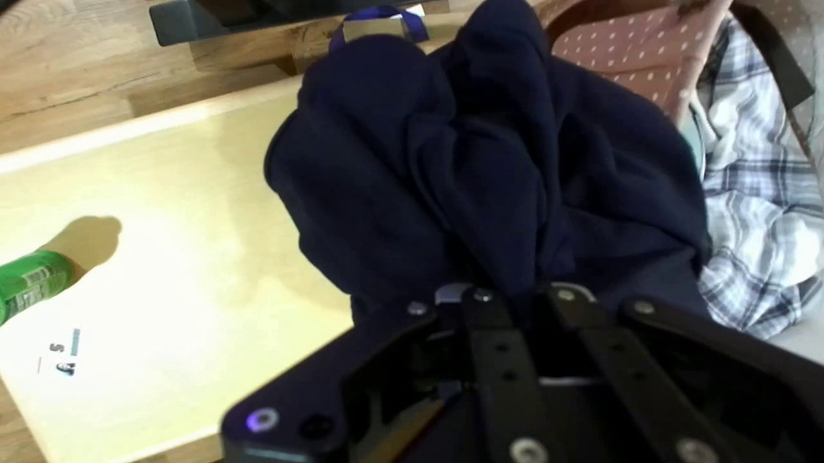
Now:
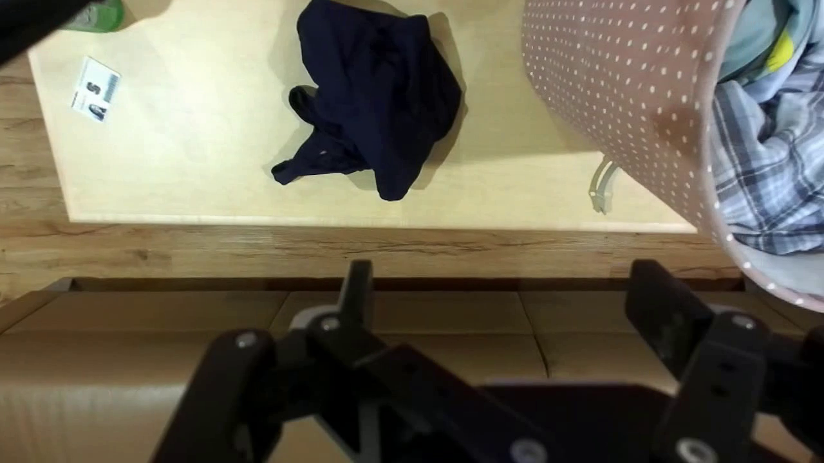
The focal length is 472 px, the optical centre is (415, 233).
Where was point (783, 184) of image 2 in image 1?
[738, 289]
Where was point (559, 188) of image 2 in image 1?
hidden
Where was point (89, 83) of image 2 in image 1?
[51, 345]
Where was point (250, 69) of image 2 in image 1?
[211, 279]
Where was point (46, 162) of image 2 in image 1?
[7, 406]
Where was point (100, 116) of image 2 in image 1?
[70, 371]
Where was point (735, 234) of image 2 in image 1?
hidden
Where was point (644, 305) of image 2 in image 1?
on the gripper
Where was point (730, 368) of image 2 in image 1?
on the gripper
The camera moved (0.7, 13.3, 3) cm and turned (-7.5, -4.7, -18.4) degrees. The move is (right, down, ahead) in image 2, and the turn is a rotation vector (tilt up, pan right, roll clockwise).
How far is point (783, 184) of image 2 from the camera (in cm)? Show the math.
Match in image 1: (738, 289)
Lens distortion: small
Without the rotation = (738, 289) rotated by (7.5, 4.7, 18.4) degrees = (763, 338)
Disparity in y = 338 - 184 = 154 px
Pixels from centre = 338 - 233 = 105 px
Depth = (focal length * move down - pixels from centre * move ahead) / disparity = (472 * 13.3 - 105 * 3) / 154 = (6277.6 - 315) / 154 = 5962.6 / 154 = 38.7 cm
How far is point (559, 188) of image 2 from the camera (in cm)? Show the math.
Match in image 1: hidden, so can't triangulate
Estimated depth ≈ 76.4 cm
